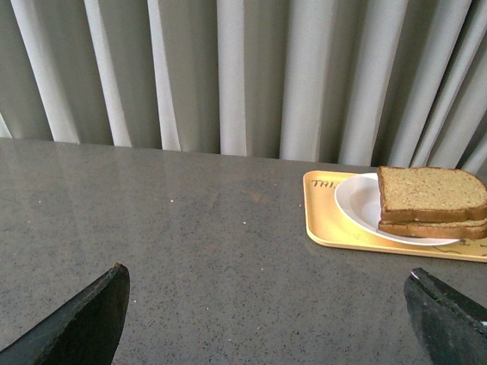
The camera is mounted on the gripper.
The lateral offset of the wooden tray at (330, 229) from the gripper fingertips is 5.5 inches right.
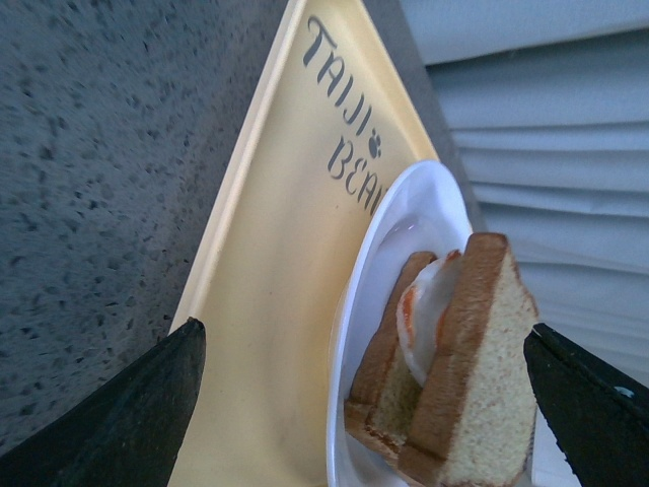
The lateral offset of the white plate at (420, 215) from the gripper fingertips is 1.9 inches right.
